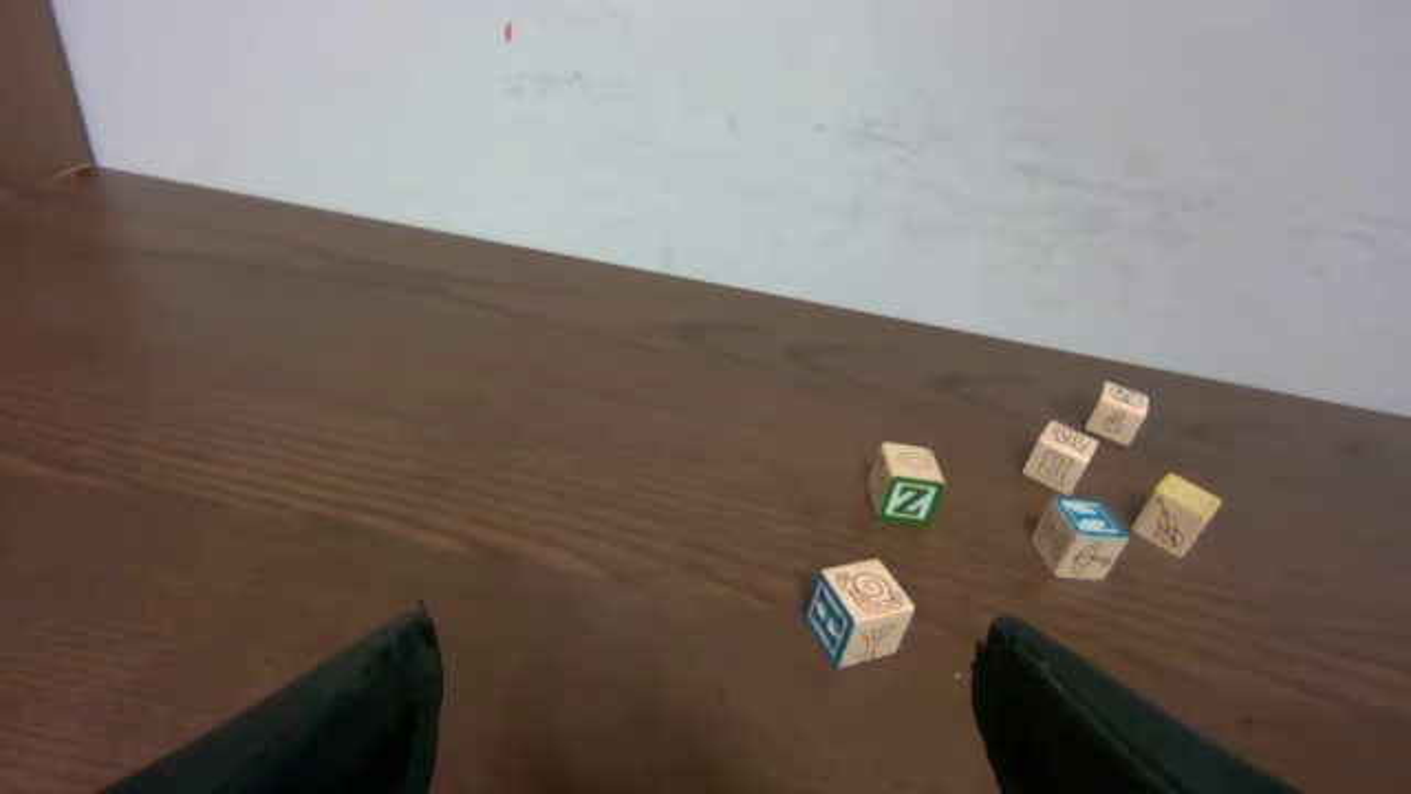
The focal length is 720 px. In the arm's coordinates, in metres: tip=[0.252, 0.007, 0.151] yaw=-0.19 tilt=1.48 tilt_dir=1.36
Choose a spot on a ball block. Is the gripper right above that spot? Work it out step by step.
Ball block: at (1061, 455)
Where the gripper would land: below the picture
Error right in the picture ~ 0.237 m
Error up in the picture ~ 0.279 m
Picture right, in the arm's axes = (cos(yaw), sin(yaw)) = (cos(-0.19), sin(-0.19)) = (0.982, -0.189)
Picture up, in the arm's axes = (-sin(yaw), cos(yaw)) = (0.189, 0.982)
Move = error right * picture right + error up * picture up = 0.237 * (0.982, -0.189) + 0.279 * (0.189, 0.982) = (0.285, 0.229) m
Target = tip + move = (0.252, 0.007) + (0.285, 0.229) = (0.537, 0.236) m
Length of the move = sqrt(0.285**2 + 0.229**2) = 0.366 m
Lined up (within 0.02 m)? 0.366 >= 0.02, so no
